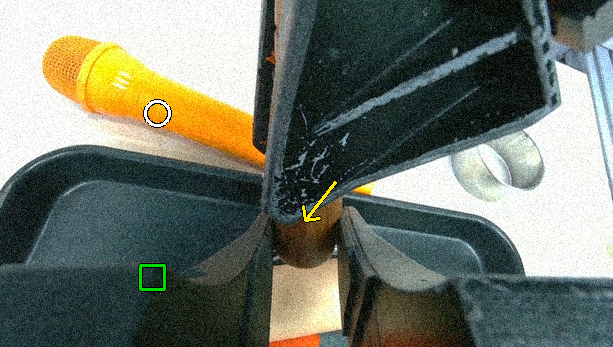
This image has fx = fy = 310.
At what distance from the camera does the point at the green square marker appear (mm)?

Around 37 millimeters.

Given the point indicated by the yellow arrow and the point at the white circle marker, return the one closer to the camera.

The point indicated by the yellow arrow is closest.

